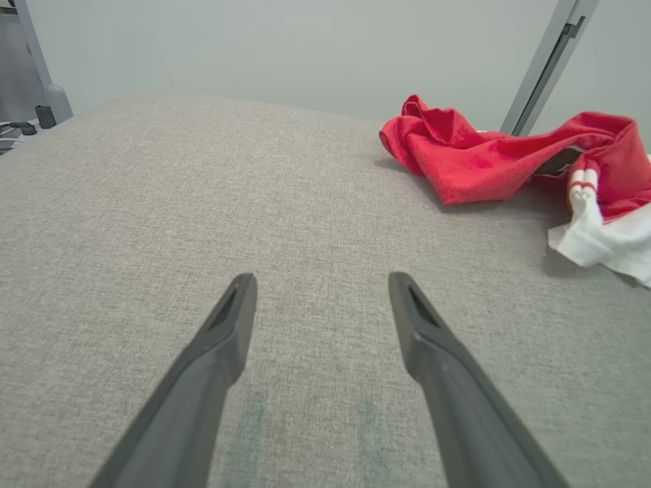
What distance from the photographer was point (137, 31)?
0.643 meters

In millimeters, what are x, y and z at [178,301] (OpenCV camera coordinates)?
(-75, 30, 169)

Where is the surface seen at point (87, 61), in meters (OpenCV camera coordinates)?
(-0.494, -0.379, 0.689)

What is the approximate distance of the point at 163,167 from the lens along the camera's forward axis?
26.3 cm

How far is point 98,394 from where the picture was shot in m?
0.135

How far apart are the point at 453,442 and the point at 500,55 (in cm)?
73.1

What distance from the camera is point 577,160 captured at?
0.214 metres

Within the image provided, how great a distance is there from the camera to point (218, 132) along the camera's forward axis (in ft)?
1.064

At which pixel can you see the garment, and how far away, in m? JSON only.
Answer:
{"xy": [507, 163], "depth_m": 0.245}

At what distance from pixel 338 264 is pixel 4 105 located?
5.587ft

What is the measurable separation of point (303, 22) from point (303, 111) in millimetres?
315

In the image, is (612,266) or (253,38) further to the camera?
(253,38)

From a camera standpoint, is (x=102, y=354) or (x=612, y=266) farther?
(x=612, y=266)

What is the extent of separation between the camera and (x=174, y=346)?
0.499 ft

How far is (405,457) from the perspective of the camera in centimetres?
12.9

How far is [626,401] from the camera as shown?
0.500 ft

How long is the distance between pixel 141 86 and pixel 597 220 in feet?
2.683

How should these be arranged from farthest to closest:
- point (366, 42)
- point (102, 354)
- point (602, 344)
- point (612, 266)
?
point (366, 42)
point (612, 266)
point (602, 344)
point (102, 354)
